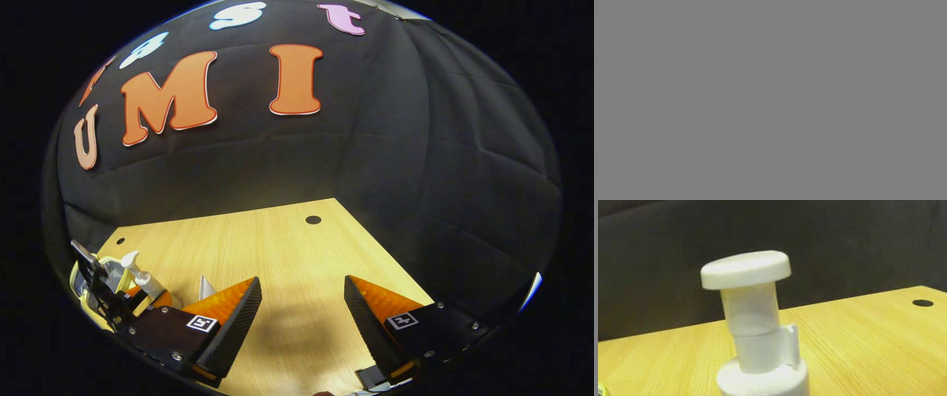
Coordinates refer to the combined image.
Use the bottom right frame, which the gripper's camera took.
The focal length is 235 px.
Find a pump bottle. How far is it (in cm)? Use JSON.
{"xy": [765, 381], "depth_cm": 9.8}
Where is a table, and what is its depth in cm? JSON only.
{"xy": [879, 359], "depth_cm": 30.9}
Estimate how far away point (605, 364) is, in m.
0.392
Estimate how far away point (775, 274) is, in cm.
8.3
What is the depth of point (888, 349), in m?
0.327
